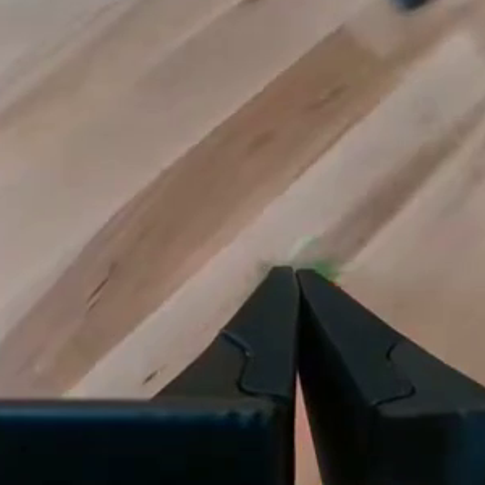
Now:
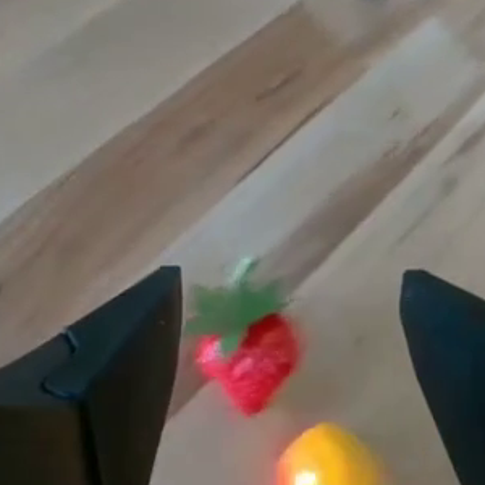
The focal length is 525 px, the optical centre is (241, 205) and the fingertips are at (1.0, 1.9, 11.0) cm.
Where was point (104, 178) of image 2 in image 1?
[189, 178]
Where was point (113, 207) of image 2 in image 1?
[198, 200]
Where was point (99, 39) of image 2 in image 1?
[180, 68]
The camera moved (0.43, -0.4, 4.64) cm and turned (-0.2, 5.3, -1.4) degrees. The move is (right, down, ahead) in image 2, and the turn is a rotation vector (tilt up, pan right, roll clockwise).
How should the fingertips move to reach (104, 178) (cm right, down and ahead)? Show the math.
In image 1: (189, 178)
Lens distortion: small
Without the rotation = (189, 178) rotated by (0.2, -5.3, 1.4) degrees = (140, 174)
Parallax in x = 140 − 104 = 36 px
Pixels from centre = 140 − 241 = -101 px
Depth = (focal length × move right − pixels from centre × move ahead) ÷ parallax = (525 × 0.43 − (-101) × 4.64) ÷ 36 = (225.75 − (-468.64)) ÷ 36 = 694.39 ÷ 36 = 19.3 cm
Right of the camera = (x − centre x) × depth ÷ focal length = (104 − 241) × 19.3 ÷ 525 = -5.0 cm
Down from the camera = (y − centre y) × depth ÷ focal length = (178 − 205) × 19.3 ÷ 525 = -1.0 cm
From the fingertips = (right, down, depth) − fingertips = (-5.0, -1.0, 19.3) − (1.0, 1.9, 11.0) = (-6.0, -2.9, 8.3) cm
Between the fingers? no
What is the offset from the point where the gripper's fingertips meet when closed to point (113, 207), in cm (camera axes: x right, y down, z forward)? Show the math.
In image 1: (198, 200)
Lens distortion: small
Without the rotation = (198, 200) rotated by (0.2, -5.3, 1.4) degrees = (149, 196)
Parallax in x = 149 − 113 = 36 px
Pixels from centre = 149 − 241 = -92 px
Depth = (focal length × move right − pixels from centre × move ahead) ÷ parallax = (525 × 0.43 − (-92) × 4.64) ÷ 36 = (225.75 − (-426.88)) ÷ 36 = 652.63 ÷ 36 = 18.1 cm
Right of the camera = (x − centre x) × depth ÷ focal length = (113 − 241) × 18.1 ÷ 525 = -4.4 cm
Down from the camera = (y − centre y) × depth ÷ focal length = (207 − 205) × 18.1 ÷ 525 = 0.1 cm
From the fingertips = (right, down, depth) − fingertips = (-4.4, 0.1, 18.1) − (1.0, 1.9, 11.0) = (-5.4, -1.8, 7.1) cm
Between the fingers? no
